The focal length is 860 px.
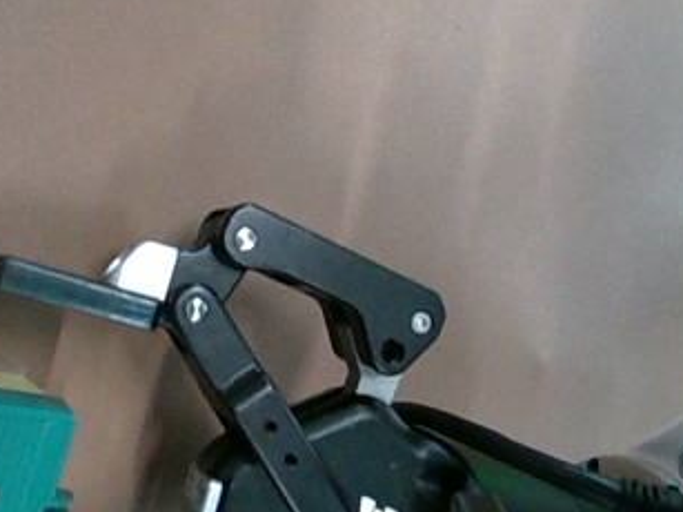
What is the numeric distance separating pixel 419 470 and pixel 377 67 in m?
0.128

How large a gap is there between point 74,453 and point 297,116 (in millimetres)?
110

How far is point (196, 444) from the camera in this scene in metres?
0.241

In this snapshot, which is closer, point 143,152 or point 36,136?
point 36,136

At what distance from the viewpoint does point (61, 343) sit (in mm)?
208

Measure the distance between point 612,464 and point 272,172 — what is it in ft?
0.402

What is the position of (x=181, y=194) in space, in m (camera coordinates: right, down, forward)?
(-0.043, -0.016, 0.225)

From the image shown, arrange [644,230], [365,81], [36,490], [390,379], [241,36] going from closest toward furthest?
[36,490] → [390,379] → [241,36] → [365,81] → [644,230]

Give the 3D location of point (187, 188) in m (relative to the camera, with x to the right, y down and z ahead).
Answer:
(-0.041, -0.018, 0.226)

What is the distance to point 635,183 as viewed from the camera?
0.383 m

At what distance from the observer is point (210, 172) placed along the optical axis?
9.08 inches

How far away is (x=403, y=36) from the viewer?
0.896 ft

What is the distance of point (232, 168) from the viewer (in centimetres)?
23.5

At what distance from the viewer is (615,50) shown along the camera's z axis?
0.359 m

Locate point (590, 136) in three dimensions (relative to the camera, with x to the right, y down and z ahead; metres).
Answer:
(0.099, -0.048, 0.355)

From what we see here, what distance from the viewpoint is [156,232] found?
222 mm

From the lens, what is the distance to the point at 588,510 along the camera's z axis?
0.202 meters

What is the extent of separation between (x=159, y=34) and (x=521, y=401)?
0.690 feet

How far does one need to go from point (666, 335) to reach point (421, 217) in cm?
18.6

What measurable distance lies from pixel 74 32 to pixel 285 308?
10.2cm

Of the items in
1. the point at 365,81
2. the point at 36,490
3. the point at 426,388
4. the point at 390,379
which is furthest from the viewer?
the point at 426,388

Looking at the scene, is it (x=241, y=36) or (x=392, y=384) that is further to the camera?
(x=241, y=36)
